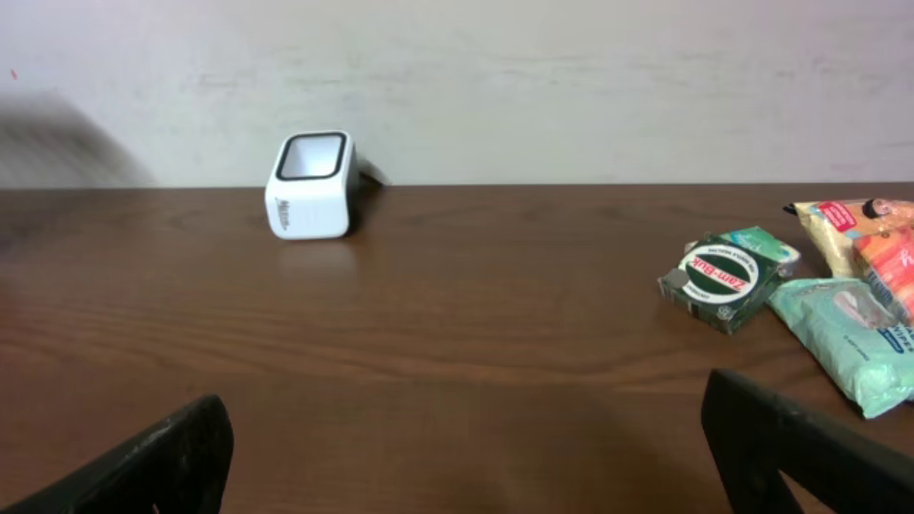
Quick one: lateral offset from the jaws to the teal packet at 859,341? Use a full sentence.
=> The left-right offset of the teal packet at 859,341 with respect to the end effector is 254 mm to the right.
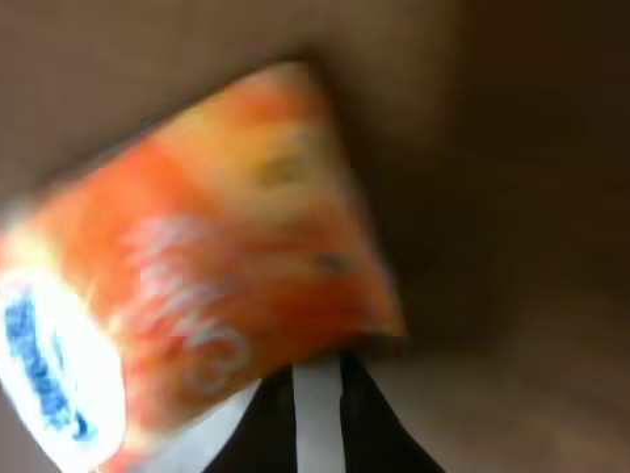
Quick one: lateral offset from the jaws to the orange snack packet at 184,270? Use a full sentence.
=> The left-right offset of the orange snack packet at 184,270 with respect to the end effector is 23 mm to the left.
